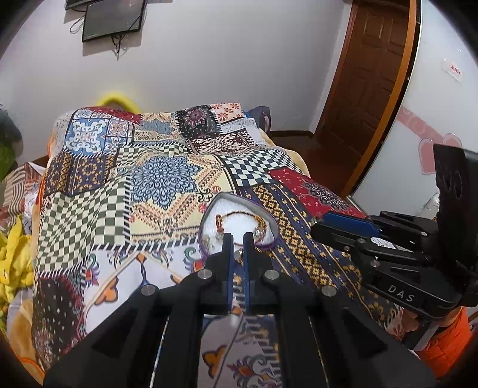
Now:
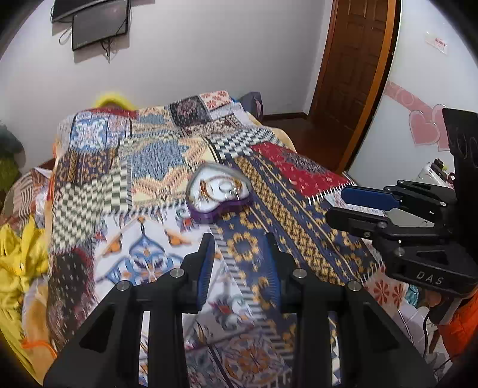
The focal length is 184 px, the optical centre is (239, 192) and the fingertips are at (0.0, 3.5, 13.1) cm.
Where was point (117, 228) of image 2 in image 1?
[111, 267]
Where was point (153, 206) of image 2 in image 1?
[156, 241]
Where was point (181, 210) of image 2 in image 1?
[190, 249]
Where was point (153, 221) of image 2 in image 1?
[155, 262]
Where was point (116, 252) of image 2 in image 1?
[110, 301]
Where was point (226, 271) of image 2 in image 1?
[246, 329]
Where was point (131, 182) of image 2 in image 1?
[130, 207]
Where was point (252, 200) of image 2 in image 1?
[276, 244]
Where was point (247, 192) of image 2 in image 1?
[271, 235]
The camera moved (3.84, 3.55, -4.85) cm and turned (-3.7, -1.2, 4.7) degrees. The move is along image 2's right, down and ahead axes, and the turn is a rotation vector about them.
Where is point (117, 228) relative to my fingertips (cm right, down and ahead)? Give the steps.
Same point in image 1: (111, 267)
Lens distortion: too large to triangulate
Estimated depth ≈ 21.4 cm
Right of the camera ≈ -17.2 cm
Down from the camera ≈ 5.0 cm
From the fingertips = (right, down, depth) - fingertips = (-17.2, 5.0, 21.4) - (0.0, 3.5, 13.1) = (-17.2, 1.5, 8.3) cm
Would closing now pinch that exact spot? no
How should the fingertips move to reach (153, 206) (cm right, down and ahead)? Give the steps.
Same point in image 1: (156, 241)
Lens distortion: too large to triangulate
Estimated depth ≈ 27.0 cm
Right of the camera ≈ -13.6 cm
Down from the camera ≈ 2.2 cm
From the fingertips = (right, down, depth) - fingertips = (-13.6, 2.2, 27.0) - (0.0, 3.5, 13.1) = (-13.6, -1.3, 13.9) cm
Would closing now pinch that exact spot? no
